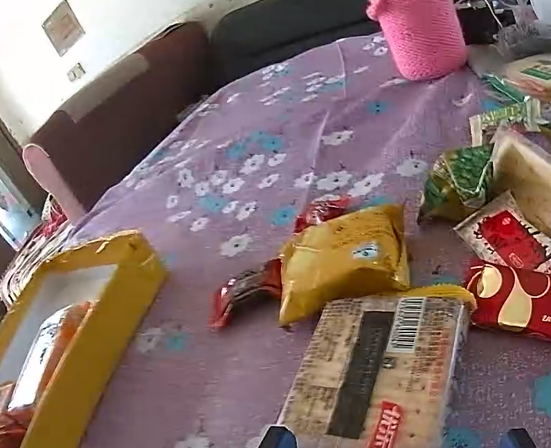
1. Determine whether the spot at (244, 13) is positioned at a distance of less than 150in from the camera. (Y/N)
Y
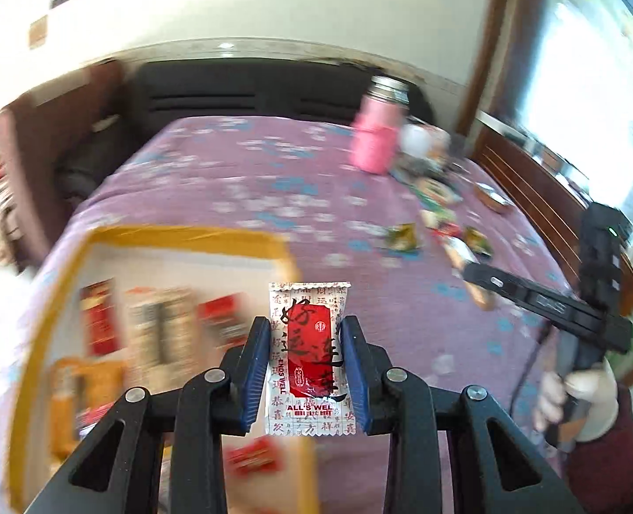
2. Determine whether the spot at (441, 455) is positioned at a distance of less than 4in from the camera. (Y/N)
N
